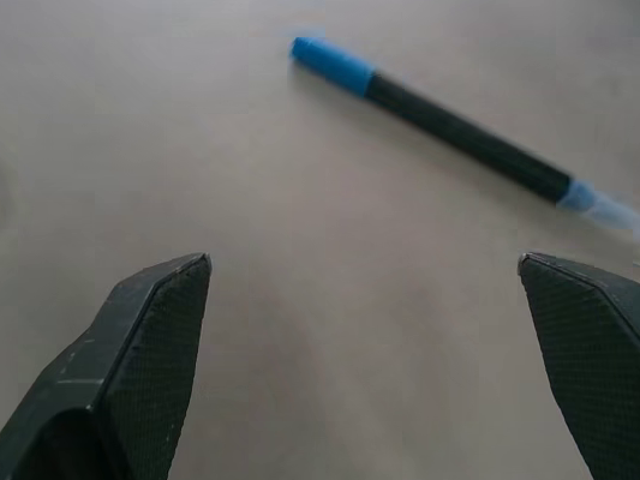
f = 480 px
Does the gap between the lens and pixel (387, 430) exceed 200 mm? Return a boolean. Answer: False
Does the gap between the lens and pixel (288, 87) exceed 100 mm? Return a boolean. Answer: True
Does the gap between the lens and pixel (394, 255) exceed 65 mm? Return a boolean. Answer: True
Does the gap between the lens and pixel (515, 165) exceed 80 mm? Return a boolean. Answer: True
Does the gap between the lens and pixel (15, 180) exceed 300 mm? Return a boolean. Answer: False
